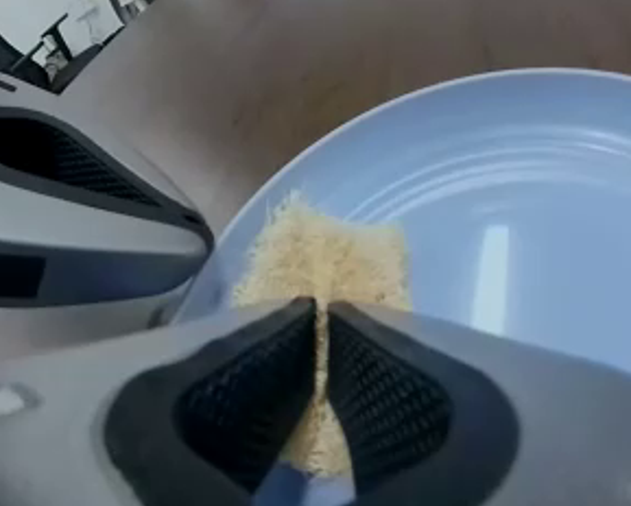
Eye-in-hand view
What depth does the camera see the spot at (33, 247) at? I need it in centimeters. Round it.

The depth is 8 centimeters.

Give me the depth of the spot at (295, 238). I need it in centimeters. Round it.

Roughly 14 centimeters.

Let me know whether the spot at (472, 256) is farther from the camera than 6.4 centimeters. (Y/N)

Y

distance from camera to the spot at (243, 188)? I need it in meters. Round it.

About 0.19 meters from the camera.

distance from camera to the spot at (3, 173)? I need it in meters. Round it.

About 0.08 meters from the camera.

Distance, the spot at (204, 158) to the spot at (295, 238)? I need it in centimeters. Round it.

About 12 centimeters apart.

